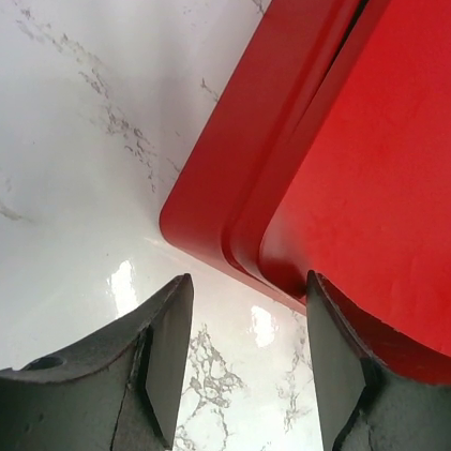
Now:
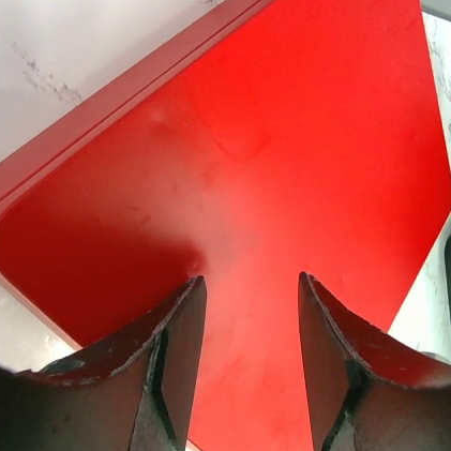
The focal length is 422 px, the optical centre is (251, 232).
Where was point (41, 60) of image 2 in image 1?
[36, 8]
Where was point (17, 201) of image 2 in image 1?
moved
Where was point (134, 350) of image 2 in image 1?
on the gripper
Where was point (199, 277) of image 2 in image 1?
moved
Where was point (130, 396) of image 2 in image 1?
on the gripper
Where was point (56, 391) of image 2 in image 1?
on the gripper
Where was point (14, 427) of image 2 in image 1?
on the gripper
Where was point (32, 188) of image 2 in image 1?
moved
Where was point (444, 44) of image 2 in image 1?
out of view
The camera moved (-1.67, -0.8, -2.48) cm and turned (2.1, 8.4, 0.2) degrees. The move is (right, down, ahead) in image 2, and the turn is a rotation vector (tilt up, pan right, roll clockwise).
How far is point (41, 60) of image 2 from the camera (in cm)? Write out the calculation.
In image 1: (36, 8)
Lens distortion: small
Without the rotation = (36, 8) rotated by (-2.1, -8.4, -0.2) degrees = (-44, 9)
Disparity in x = -44 - 41 = -85 px
Pixels from centre = -44 - 251 = -295 px
Depth = (focal length * move right - pixels from centre * move ahead) / disparity = (422 * (-1.67) - (-295) * (-2.48)) / (-85) = (-704.74 - 731.6) / (-85) = -1436.34 / (-85) = 16.9 cm
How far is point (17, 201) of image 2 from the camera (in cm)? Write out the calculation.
In image 1: it moved, so can't triangulate
Depth ≈ 10.9 cm
